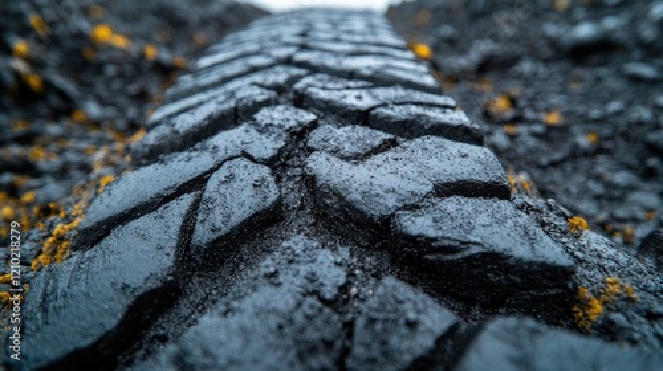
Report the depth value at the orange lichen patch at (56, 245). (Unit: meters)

0.285 meters.

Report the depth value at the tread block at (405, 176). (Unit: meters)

0.270 meters.

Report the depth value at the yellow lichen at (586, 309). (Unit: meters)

0.220 meters.

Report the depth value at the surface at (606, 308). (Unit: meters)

0.220 meters.

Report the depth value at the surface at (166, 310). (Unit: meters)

0.230 meters.

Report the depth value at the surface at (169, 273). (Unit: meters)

0.233 meters.

